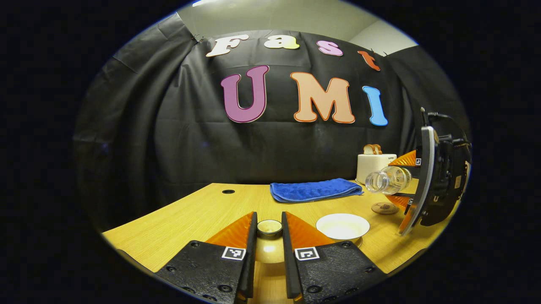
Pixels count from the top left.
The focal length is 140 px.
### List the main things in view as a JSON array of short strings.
["wooden table", "blue towel", "white plate", "white toaster with bread", "clear glass container", "jar with a lid", "small round brown item", "black and orange gripper fingers", "second gripper", "colourful letters", "black curtain"]

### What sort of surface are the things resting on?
They are on a light wooden table.

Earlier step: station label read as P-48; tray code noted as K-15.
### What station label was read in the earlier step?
P-48

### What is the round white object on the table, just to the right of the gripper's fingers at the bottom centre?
A white plate

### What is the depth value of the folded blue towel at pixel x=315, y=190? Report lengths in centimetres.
46.5 centimetres.

